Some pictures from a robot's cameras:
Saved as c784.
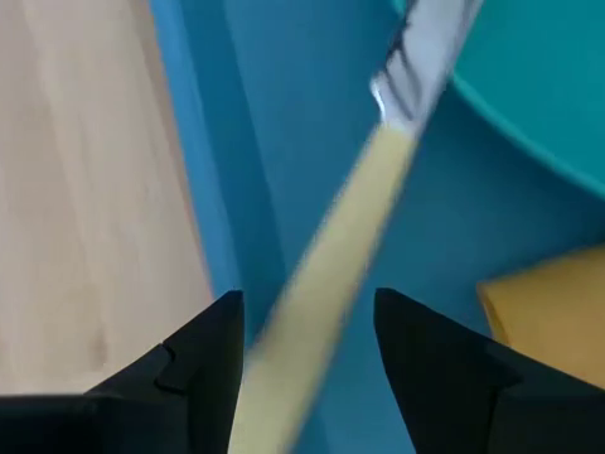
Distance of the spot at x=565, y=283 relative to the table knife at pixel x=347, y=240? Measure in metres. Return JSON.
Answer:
{"result_m": 0.062}
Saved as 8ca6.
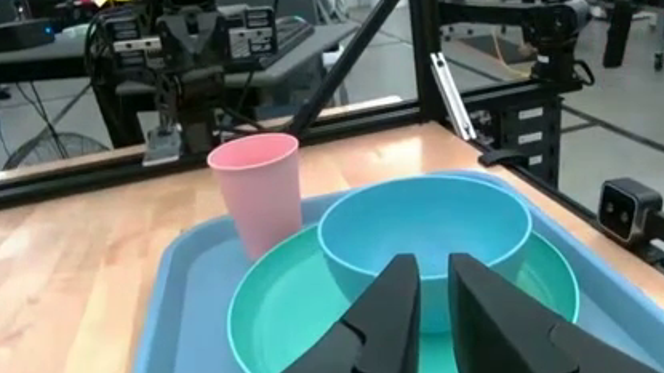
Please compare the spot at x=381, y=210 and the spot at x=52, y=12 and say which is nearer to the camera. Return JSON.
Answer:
{"result": "spot at x=381, y=210"}
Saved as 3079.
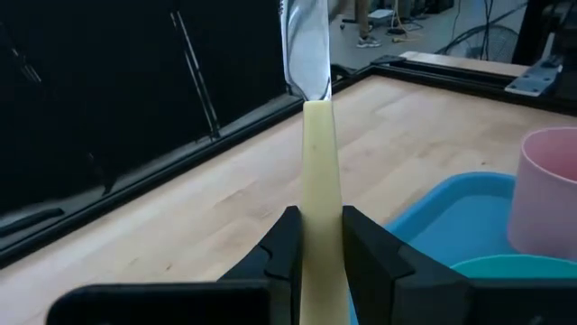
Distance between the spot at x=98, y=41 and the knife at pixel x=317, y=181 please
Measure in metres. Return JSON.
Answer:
{"result_m": 2.245}
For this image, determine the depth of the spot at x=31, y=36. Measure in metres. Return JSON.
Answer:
{"result_m": 1.643}
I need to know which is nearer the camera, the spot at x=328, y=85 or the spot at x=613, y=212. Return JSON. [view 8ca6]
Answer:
{"result": "spot at x=613, y=212"}
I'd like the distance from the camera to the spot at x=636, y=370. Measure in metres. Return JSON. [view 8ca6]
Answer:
{"result_m": 0.058}
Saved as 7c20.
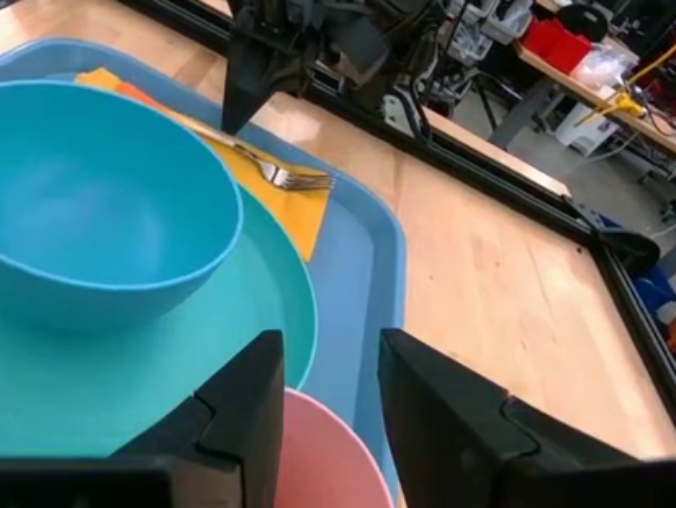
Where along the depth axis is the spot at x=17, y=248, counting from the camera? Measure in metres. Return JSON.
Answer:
{"result_m": 0.260}
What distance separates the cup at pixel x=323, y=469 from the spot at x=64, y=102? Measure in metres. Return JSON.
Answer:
{"result_m": 0.237}
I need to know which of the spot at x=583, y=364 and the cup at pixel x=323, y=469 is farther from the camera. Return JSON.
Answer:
{"result": "spot at x=583, y=364"}
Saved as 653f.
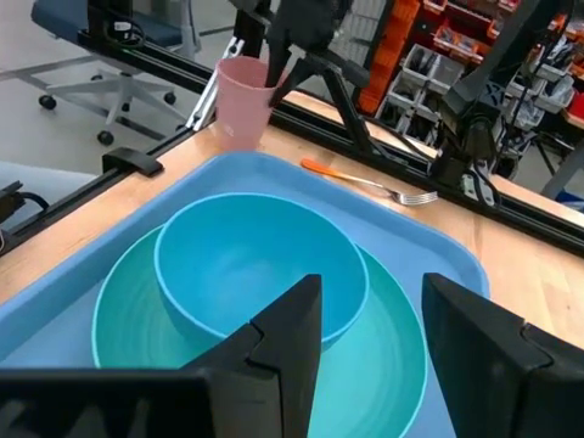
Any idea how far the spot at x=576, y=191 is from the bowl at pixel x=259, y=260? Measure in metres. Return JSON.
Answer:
{"result_m": 3.438}
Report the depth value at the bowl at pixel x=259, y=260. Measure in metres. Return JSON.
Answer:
{"result_m": 0.324}
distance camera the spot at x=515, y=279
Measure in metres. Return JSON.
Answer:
{"result_m": 0.484}
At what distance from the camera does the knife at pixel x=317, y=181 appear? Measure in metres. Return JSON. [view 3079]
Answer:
{"result_m": 0.096}
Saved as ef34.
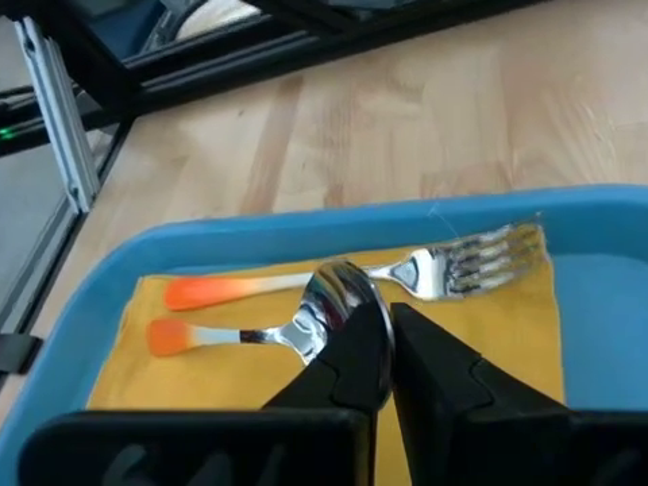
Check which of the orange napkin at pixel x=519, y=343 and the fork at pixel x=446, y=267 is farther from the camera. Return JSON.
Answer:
{"result": "fork"}
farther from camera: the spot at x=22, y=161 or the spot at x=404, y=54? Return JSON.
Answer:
{"result": "spot at x=22, y=161"}
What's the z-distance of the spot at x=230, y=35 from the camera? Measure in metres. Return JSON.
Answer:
{"result_m": 0.382}
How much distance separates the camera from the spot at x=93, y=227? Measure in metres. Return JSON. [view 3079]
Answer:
{"result_m": 0.416}
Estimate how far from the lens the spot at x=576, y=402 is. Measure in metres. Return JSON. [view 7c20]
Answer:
{"result_m": 0.473}
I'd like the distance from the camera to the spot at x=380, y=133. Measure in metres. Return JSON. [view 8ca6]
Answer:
{"result_m": 0.812}
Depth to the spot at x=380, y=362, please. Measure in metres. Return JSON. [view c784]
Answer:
{"result_m": 0.133}
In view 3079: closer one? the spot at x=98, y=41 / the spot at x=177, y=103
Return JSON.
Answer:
{"result": "spot at x=98, y=41"}
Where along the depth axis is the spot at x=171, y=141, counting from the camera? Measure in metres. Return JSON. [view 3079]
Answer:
{"result_m": 2.345}
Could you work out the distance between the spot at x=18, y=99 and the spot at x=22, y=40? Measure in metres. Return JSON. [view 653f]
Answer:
{"result_m": 0.740}
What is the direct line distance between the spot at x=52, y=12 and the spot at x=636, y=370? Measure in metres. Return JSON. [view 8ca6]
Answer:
{"result_m": 1.458}
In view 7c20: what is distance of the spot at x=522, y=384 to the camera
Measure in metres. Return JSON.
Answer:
{"result_m": 0.452}
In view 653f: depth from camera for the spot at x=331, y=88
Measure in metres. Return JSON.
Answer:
{"result_m": 0.575}
